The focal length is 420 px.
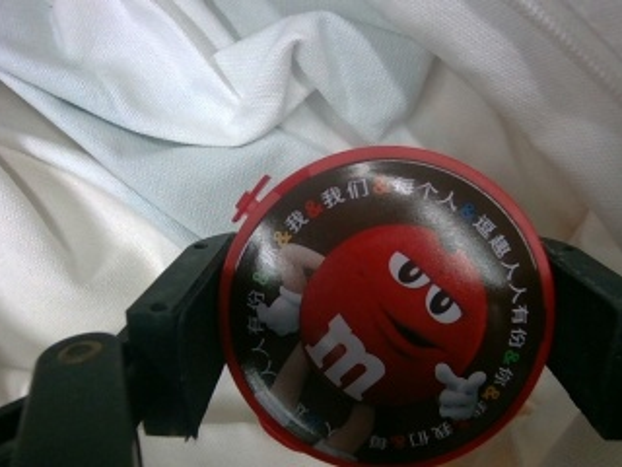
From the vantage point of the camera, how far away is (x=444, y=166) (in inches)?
2.54

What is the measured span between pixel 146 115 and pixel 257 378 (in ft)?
0.329

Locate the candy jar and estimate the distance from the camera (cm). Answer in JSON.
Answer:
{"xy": [385, 306], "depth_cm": 6.7}

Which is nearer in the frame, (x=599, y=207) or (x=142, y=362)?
(x=142, y=362)

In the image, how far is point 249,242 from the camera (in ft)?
0.228

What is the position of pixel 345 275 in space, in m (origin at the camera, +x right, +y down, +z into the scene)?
(0.006, 0.007, 0.067)

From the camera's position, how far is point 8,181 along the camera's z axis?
0.141 m

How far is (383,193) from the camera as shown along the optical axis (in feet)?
0.215

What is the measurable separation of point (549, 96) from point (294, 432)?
9.1cm

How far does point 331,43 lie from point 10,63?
0.311ft

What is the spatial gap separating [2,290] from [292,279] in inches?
4.99

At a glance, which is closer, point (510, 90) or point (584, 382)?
point (584, 382)

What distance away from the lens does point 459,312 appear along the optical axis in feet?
0.215

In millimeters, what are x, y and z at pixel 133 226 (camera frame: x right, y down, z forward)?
(-64, -2, 156)

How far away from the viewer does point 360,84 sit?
132 millimetres

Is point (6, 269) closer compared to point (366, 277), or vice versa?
point (366, 277)

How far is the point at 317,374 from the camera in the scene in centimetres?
6.9

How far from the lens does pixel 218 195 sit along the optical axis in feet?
0.456
